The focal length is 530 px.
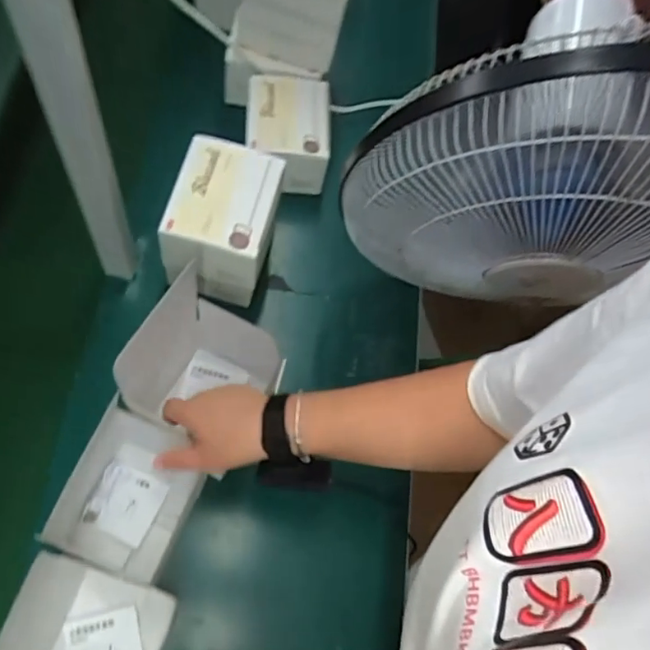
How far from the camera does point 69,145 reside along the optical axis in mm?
577

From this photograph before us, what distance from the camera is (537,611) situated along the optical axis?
0.772ft

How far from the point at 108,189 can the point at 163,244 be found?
10.3 centimetres

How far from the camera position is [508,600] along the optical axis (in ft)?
0.83

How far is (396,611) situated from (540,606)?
1.221 ft

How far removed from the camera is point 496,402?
1.369 feet

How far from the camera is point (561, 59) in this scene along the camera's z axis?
0.41 meters

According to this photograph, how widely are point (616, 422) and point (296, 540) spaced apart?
0.54 meters

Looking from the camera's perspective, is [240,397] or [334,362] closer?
[240,397]

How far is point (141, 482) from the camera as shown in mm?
572

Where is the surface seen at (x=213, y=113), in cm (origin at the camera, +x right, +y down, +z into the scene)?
(-20.2, -34.7, 97.7)

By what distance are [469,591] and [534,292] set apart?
417 mm

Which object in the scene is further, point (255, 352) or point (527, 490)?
point (255, 352)

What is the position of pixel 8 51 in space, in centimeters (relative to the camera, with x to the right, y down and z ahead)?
(-27.8, -23.0, 47.8)

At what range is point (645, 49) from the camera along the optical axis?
403mm

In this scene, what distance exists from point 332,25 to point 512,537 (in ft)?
2.46

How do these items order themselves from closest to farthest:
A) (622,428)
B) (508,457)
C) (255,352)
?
(622,428) → (508,457) → (255,352)

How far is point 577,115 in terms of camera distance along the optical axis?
416 millimetres

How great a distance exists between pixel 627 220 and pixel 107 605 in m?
0.60

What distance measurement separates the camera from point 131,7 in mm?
816

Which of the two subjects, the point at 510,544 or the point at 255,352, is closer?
the point at 510,544

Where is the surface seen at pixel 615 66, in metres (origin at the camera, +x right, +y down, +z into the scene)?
(0.180, -0.155, 0.405)

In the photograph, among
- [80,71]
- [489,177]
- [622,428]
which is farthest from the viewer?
[80,71]
